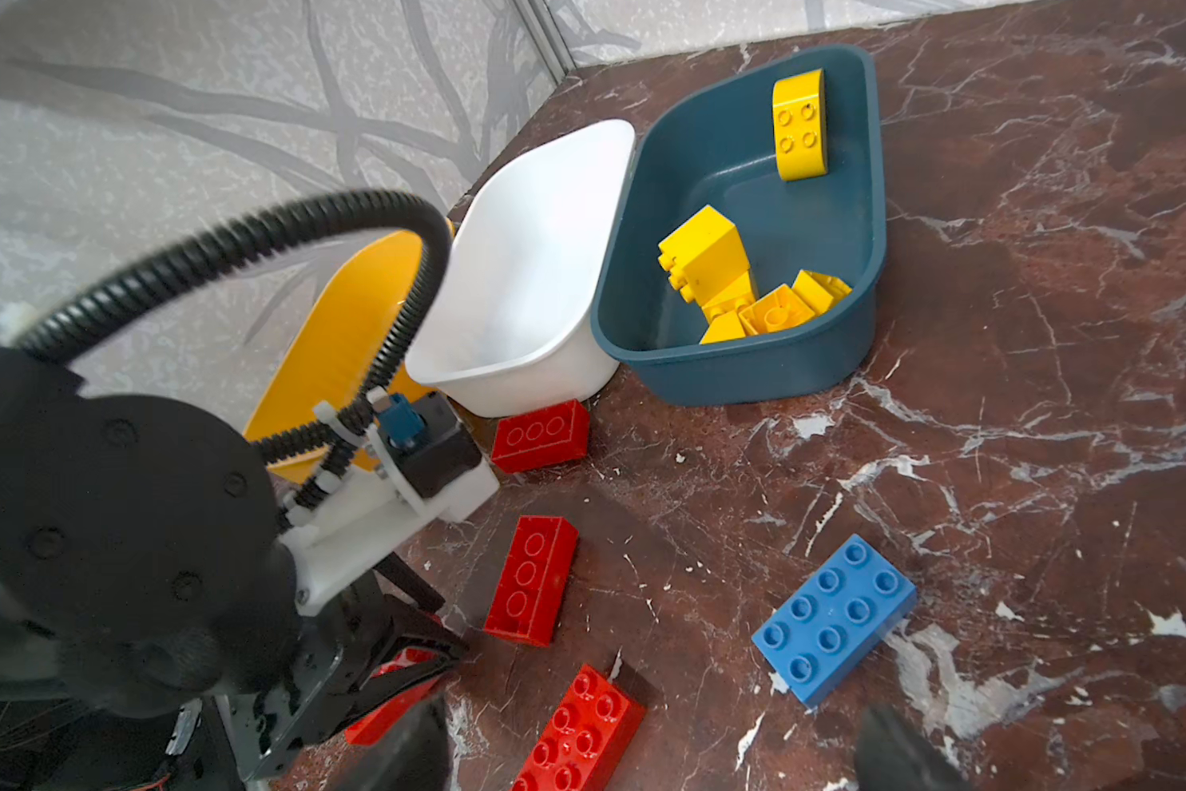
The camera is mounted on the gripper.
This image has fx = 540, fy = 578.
<question>Reading the scene right to left like a line of text, which comes first, the red lego near 565,773 or the blue brick near 831,624?</question>
<answer>the blue brick</answer>
<question>To drag the red lego near 565,773 away from the blue brick near 831,624, should I pull it leftward in the picture?</question>
<answer>yes</answer>
